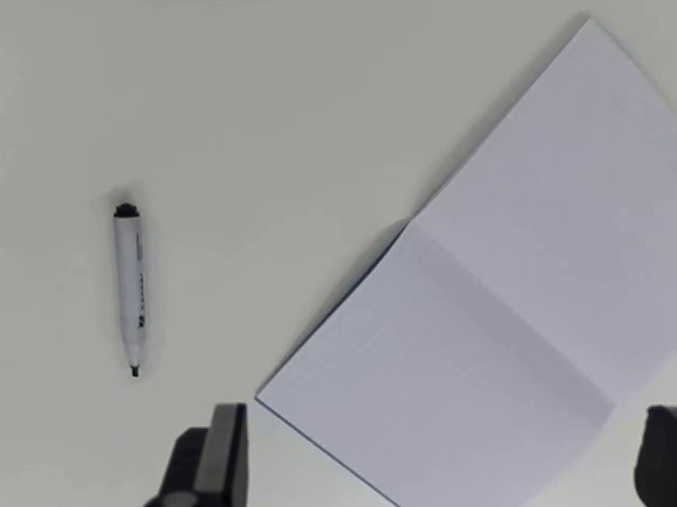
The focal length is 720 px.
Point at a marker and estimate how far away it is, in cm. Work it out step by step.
Position in the image: (127, 215)
Endpoints: (126, 203), (136, 376)
Size in pixels = √((136 − 126)² + (376 − 203)²) = 173 px
Real size ≈ 12.1 cm
Depth = focal length × real size ÷ size in pixels = 720 × 12.1 ÷ 173 = 50.4 cm
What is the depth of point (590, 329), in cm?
54.5
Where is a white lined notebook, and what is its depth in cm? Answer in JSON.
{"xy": [591, 234], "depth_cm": 52.2}
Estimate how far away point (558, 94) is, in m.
0.490
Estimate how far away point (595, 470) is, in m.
0.584
